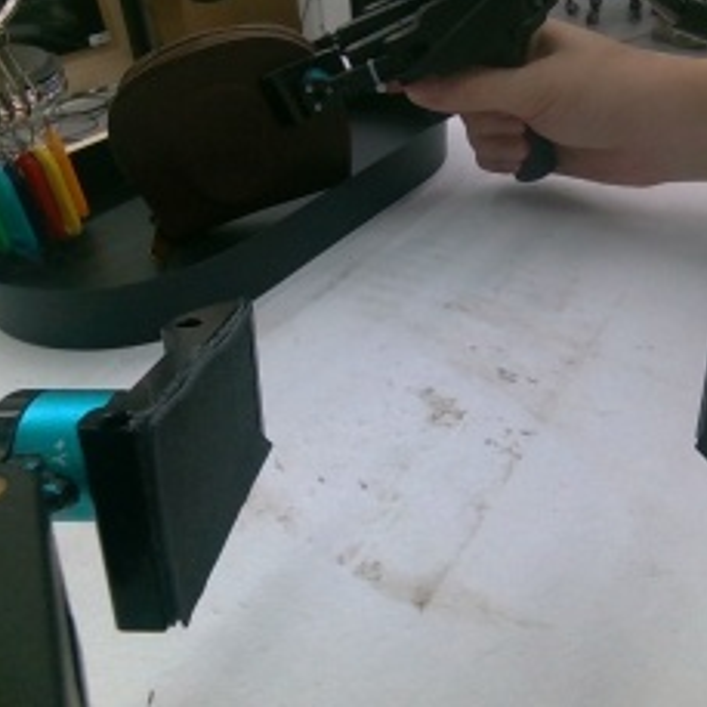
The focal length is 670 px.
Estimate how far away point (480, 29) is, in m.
0.29
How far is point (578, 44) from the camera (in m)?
0.31
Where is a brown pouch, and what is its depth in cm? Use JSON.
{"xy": [217, 162], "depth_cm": 31.4}
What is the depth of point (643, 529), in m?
0.20
